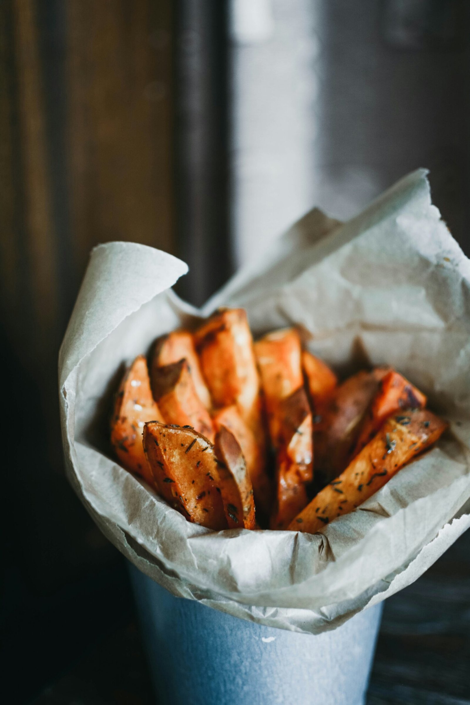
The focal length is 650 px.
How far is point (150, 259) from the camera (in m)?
0.230
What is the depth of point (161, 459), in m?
0.208
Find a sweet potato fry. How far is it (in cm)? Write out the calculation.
Pixel: (371, 468)
Opposite edges: (291, 530), (433, 414)
Apparent size = sqrt((433 - 291)^2 + (530 - 414)^2) = 183 px
Actual size: about 6.5 cm
Depth = focal length * actual size / apparent size = 650 * 6.5 / 183 = 23.1 cm
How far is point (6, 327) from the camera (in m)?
0.311
